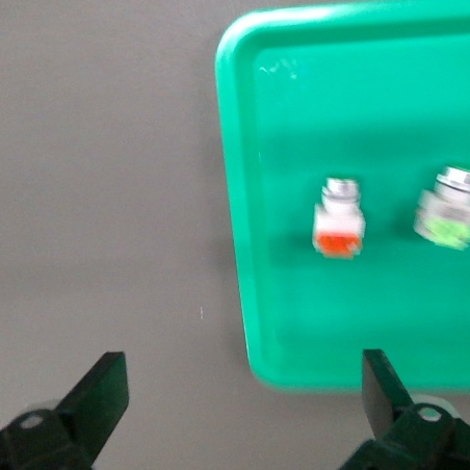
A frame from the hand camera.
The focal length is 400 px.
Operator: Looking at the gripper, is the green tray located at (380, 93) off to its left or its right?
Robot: Right.
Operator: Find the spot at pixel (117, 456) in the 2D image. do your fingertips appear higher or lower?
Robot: Higher.
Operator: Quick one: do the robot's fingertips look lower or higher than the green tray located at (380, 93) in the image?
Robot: Lower.
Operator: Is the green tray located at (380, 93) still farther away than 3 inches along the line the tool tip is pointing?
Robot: Yep.
